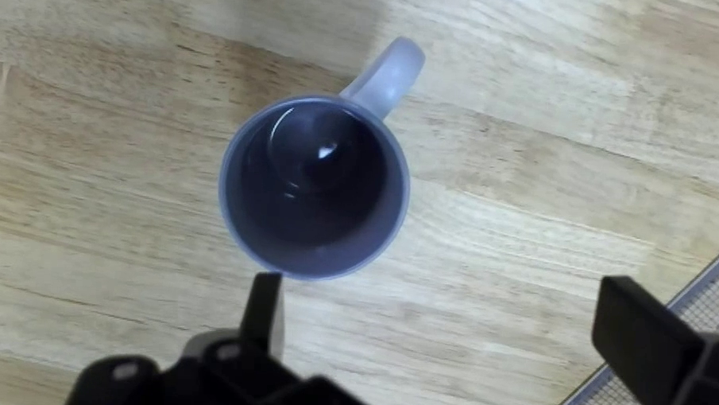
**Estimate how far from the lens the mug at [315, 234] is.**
Around 320 millimetres.

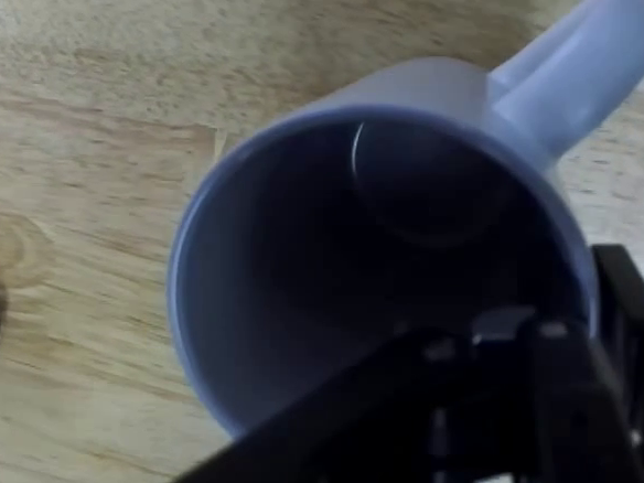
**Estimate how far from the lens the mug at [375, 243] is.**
Around 272 millimetres.

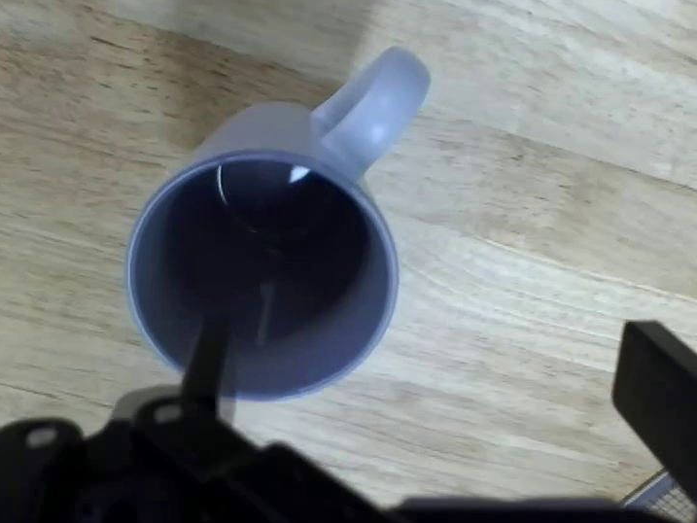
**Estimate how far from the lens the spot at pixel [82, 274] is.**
Around 352 millimetres.

